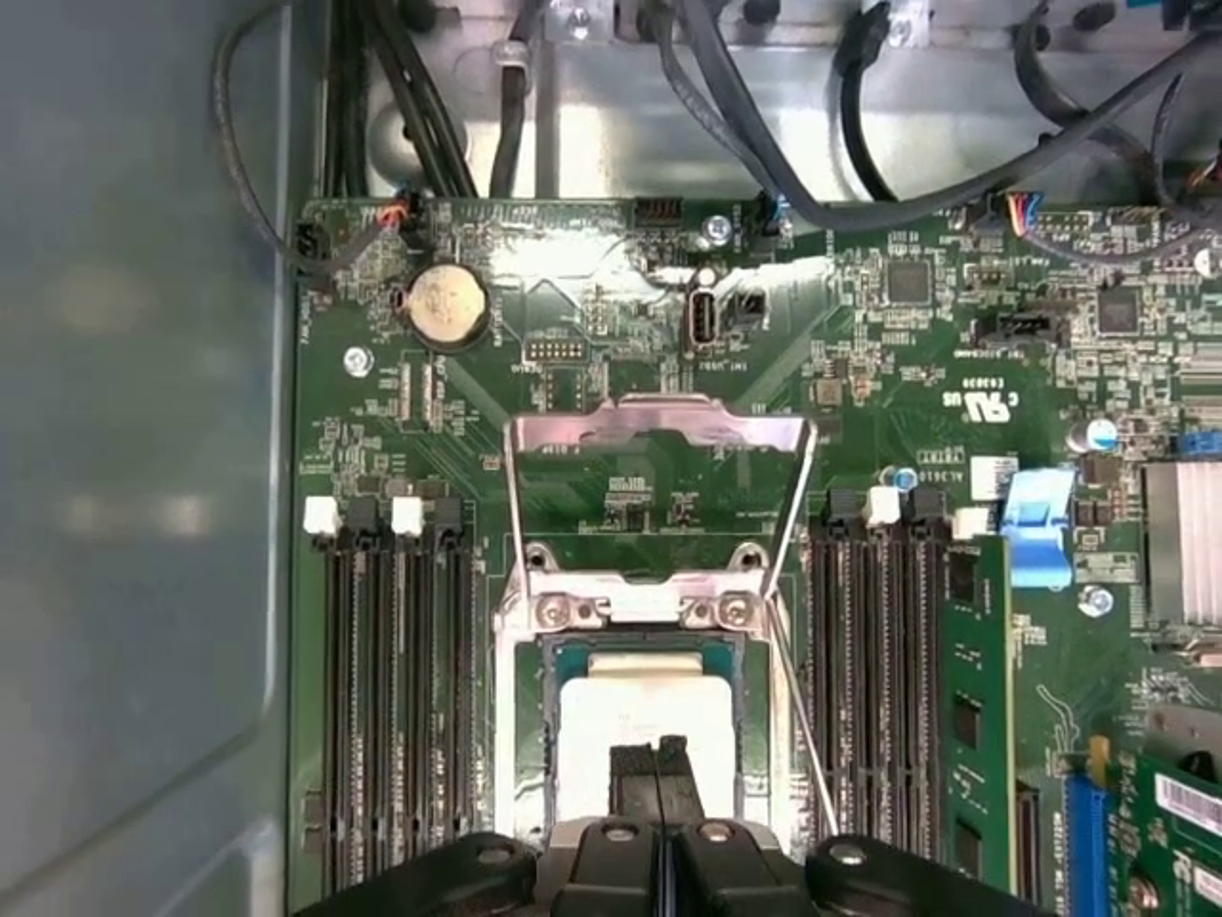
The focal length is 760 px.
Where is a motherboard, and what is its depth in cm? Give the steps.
Location: (728, 478)
Edge pixels: (295, 552), (1207, 558)
Size in pixels = √((1207 - 295)² + (558 - 552)²) = 912 px
True size ≈ 23.2 cm
Distance from the camera = focal length · true size / size in pixels = 760 · 23.2 / 912 = 19.3 cm
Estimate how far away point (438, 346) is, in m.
0.196
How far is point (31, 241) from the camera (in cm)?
10.7
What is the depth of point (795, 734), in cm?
19.3
